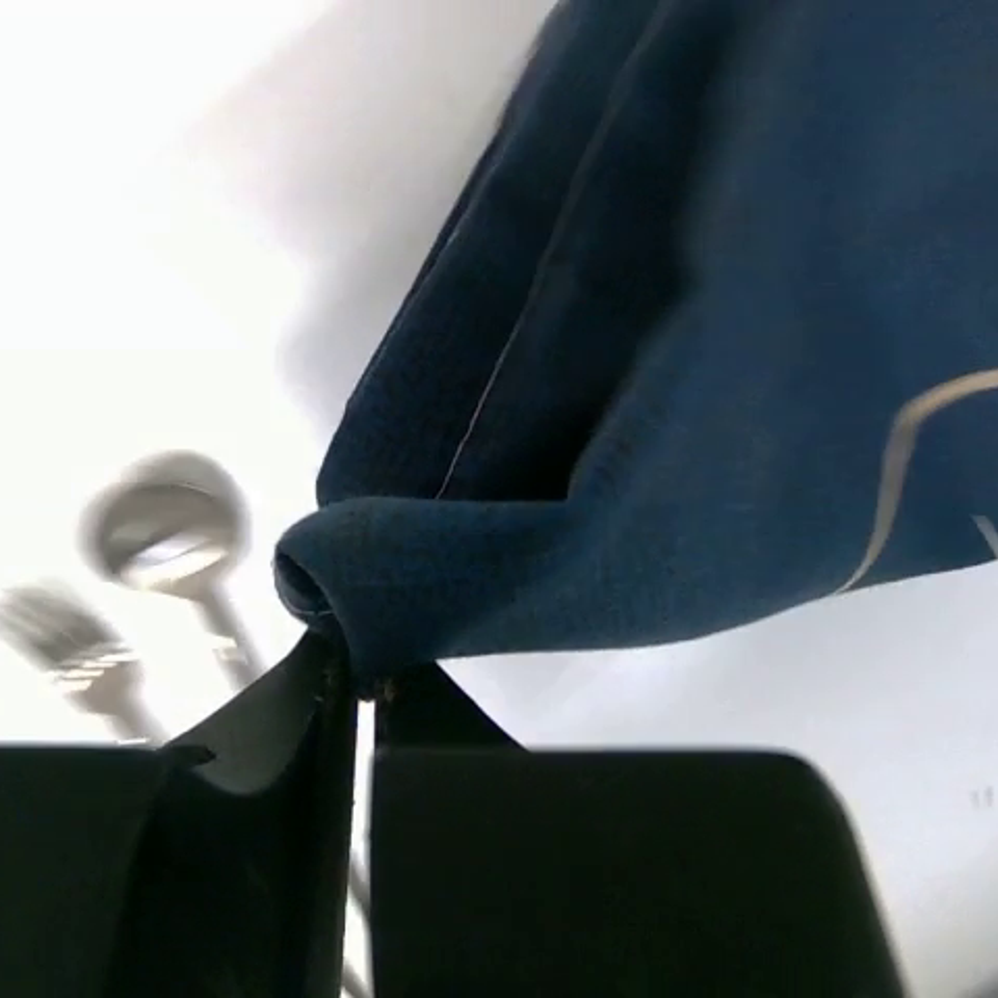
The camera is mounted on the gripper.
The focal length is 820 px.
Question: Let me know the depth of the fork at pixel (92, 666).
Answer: 29.1 cm

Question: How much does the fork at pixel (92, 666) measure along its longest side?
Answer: 6.9 cm

